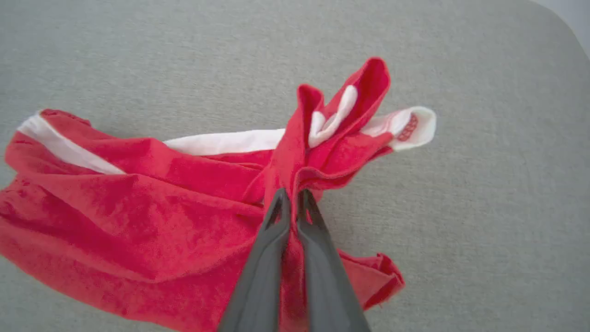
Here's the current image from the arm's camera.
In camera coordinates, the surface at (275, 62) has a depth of 23.5 centimeters.
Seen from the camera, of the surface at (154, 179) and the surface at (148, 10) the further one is the surface at (148, 10).
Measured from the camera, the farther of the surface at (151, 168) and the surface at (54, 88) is the surface at (54, 88).
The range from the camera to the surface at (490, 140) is 20.6 centimeters.
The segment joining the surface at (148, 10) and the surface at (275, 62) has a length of 18.8 centimeters.
